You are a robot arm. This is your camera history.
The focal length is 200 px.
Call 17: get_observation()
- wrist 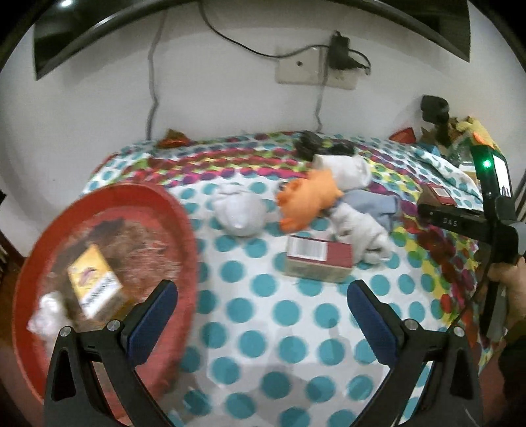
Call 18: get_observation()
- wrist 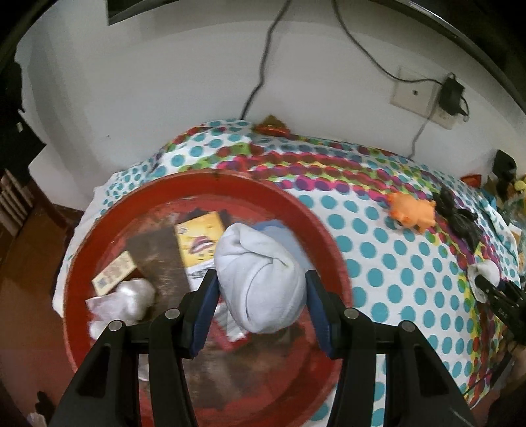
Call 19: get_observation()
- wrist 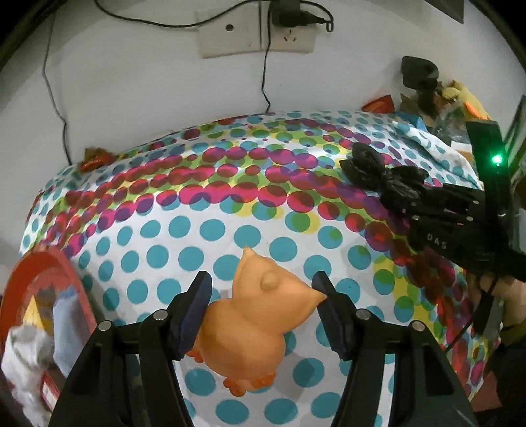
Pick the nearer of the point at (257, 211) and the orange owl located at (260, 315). The orange owl located at (260, 315).
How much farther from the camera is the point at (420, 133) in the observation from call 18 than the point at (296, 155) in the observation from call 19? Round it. 0.06m.
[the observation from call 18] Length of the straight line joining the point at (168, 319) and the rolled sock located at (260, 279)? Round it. ~0.05m.
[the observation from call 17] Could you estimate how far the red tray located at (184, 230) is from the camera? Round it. ~0.18m.
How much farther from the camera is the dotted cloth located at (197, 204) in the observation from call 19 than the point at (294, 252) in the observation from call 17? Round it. 0.03m.
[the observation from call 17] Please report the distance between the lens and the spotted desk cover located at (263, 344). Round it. ~0.14m.
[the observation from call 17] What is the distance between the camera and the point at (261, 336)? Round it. ~0.15m.
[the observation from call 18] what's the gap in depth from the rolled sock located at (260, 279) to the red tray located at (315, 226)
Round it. ~0.11m.
